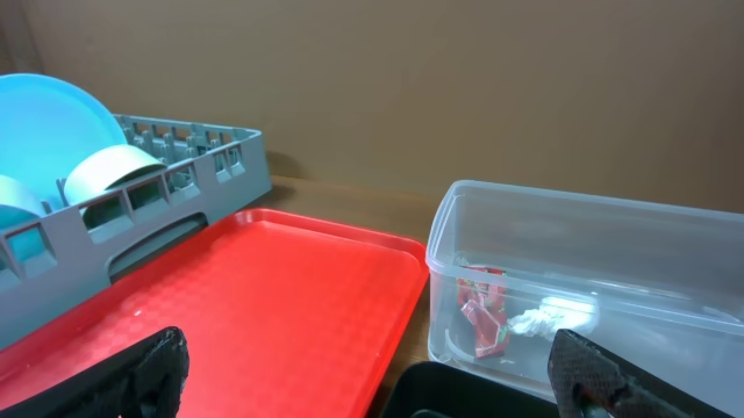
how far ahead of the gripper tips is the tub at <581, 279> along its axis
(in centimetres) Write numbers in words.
twenty-eight centimetres
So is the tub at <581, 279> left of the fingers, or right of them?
right
